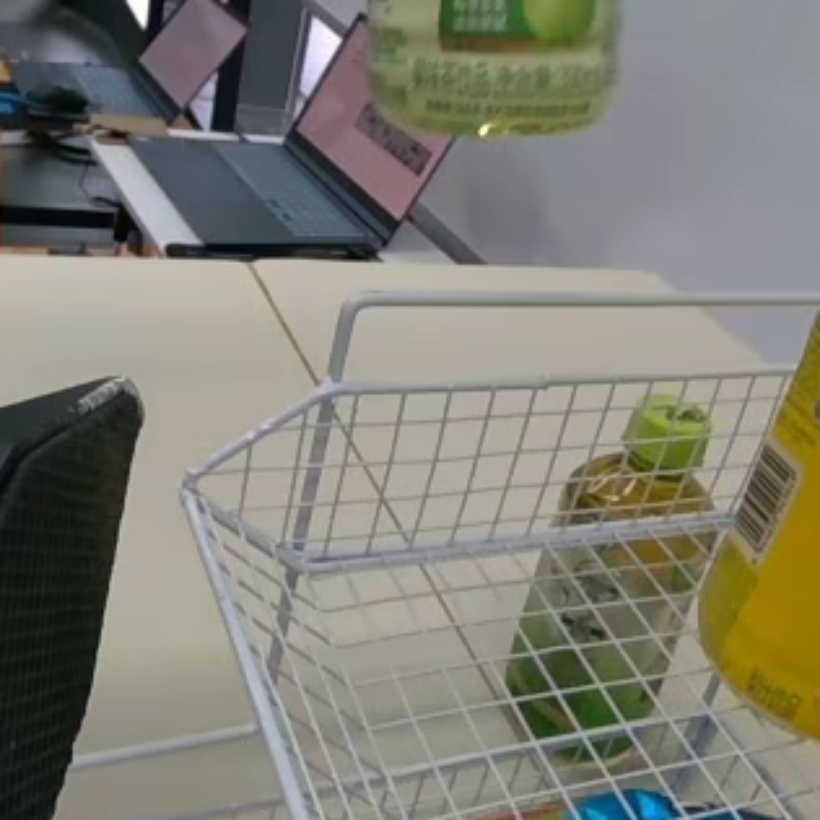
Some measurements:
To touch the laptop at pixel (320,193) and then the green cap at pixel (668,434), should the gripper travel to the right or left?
right
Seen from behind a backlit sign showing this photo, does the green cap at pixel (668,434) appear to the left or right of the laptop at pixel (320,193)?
left
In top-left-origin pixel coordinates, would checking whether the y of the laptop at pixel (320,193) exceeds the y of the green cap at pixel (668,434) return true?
no
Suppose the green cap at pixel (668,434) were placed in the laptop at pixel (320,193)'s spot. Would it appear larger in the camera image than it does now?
no
